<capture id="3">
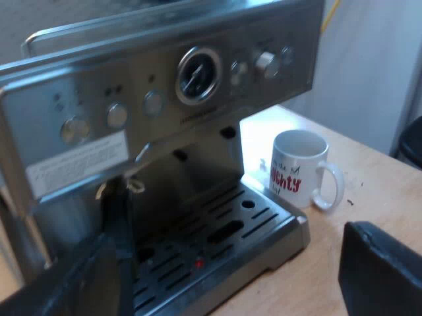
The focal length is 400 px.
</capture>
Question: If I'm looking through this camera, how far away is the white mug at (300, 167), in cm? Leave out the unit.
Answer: 56.1

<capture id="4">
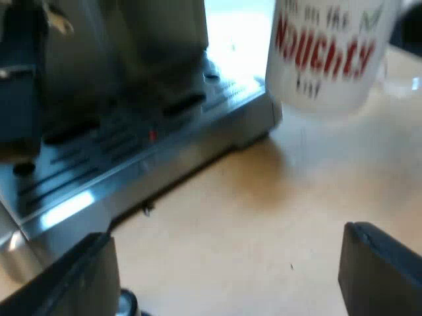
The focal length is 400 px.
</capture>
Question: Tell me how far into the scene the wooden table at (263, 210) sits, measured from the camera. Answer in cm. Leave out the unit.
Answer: 39.3

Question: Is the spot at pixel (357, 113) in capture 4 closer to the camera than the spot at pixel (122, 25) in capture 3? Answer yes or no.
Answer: No

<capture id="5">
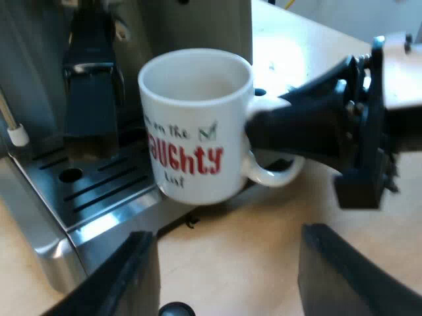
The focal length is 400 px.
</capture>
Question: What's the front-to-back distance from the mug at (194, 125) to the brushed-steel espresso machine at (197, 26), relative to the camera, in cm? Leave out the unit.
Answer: 15.6

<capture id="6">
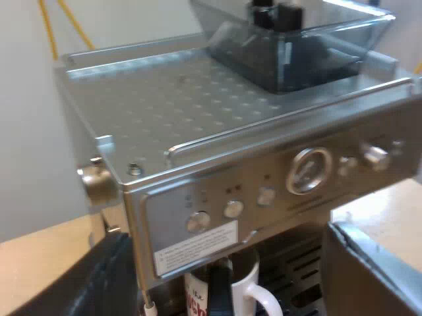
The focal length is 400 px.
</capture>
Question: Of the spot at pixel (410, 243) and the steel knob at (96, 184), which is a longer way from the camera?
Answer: spot at pixel (410, 243)

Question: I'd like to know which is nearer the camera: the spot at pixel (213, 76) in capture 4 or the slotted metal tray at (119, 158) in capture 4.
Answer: slotted metal tray at (119, 158) in capture 4

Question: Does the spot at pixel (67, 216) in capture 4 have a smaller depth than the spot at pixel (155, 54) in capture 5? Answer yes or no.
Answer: Yes

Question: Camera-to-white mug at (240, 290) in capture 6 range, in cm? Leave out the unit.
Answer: 40.2

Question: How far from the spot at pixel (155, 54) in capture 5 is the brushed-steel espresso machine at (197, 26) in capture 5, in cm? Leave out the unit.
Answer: 5.5

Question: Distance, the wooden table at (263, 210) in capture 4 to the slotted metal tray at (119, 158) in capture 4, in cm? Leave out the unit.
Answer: 14.7

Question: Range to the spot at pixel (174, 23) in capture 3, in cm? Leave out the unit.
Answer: 28.3

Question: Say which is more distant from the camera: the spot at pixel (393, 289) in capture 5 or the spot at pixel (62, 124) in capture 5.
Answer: spot at pixel (62, 124) in capture 5

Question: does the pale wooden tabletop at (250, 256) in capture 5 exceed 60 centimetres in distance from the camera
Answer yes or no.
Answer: No

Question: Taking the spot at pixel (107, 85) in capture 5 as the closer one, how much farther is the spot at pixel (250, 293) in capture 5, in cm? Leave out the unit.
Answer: 13.8

